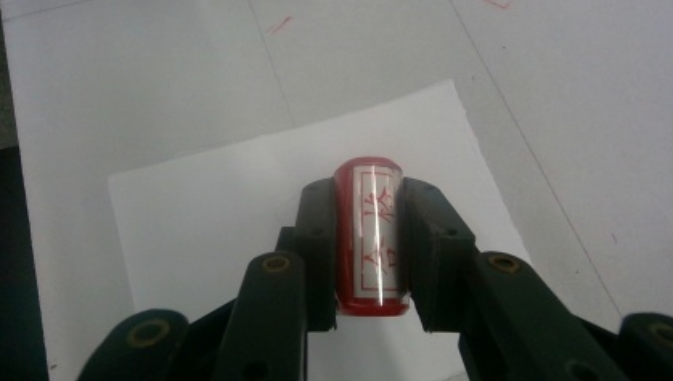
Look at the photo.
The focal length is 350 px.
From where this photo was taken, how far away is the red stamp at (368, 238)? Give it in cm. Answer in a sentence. Along the camera's viewing axis, the red stamp at (368, 238) is 8.9 centimeters out.
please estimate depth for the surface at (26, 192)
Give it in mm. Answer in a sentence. Looking through the camera, the surface at (26, 192) is about 133 millimeters away.
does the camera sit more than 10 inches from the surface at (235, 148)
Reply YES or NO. NO
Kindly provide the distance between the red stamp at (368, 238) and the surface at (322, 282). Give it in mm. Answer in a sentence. Measured point to point, the red stamp at (368, 238) and the surface at (322, 282) are 19 millimeters apart.
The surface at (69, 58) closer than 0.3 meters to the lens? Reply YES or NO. YES
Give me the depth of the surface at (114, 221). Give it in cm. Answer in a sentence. The surface at (114, 221) appears at a camera distance of 13.2 centimeters.
